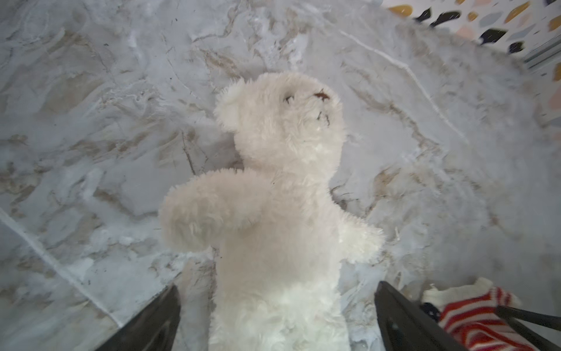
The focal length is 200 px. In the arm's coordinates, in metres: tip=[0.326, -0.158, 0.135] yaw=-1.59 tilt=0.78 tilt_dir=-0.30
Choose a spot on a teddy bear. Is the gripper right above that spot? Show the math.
Teddy bear: pixel (263, 212)
Where the gripper would land: (256, 281)
Offset right in the picture ≈ 0.004 m
Offset up in the picture ≈ 0.045 m
Picture right, in the arm's axes = (cos(yaw), sin(yaw)) = (cos(-1.59), sin(-1.59)) = (-0.019, -1.000)
Picture up, in the arm's axes = (-sin(yaw), cos(yaw)) = (1.000, -0.019)
Move = offset right * picture right + offset up * picture up = 0.004 * (-0.019, -1.000) + 0.045 * (1.000, -0.019) = (0.045, -0.005) m
Goal = tip + move = (0.326, -0.158) + (0.045, -0.005) = (0.371, -0.163) m
Distance to move = sqrt(0.045^2 + (-0.005)^2) = 0.045 m
Lined up (within 0.02 m)? 0.045 >= 0.02, so no
